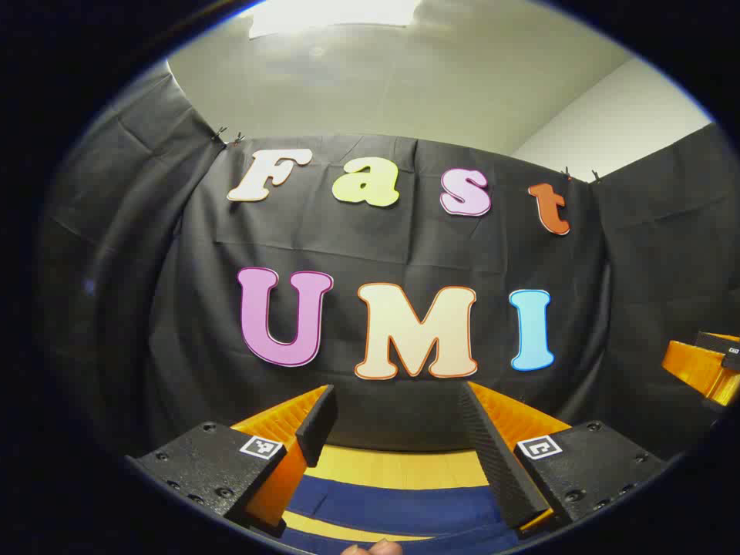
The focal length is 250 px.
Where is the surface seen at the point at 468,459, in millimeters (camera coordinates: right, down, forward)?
(268, 616, 498)

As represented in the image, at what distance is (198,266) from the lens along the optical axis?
739mm

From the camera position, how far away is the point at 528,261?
0.697 meters

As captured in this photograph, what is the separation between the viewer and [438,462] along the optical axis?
1.658 feet

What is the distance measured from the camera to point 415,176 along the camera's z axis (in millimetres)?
808

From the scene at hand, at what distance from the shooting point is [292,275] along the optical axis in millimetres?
725

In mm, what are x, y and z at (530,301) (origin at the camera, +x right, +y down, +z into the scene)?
(504, 84, 656)

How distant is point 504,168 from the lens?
78.7cm

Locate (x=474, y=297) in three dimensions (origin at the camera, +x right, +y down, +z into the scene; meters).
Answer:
(0.306, 0.068, 0.676)

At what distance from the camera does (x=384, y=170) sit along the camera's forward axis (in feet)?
2.756

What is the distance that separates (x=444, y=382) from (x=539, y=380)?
14.24 inches

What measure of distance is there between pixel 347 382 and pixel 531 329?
60.5 cm

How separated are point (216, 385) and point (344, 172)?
100.6 centimetres

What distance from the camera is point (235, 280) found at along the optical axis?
0.727m

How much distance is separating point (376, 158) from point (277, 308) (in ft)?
2.334

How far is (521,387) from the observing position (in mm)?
631

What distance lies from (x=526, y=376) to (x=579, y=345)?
25.7 cm

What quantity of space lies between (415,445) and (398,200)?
940 mm
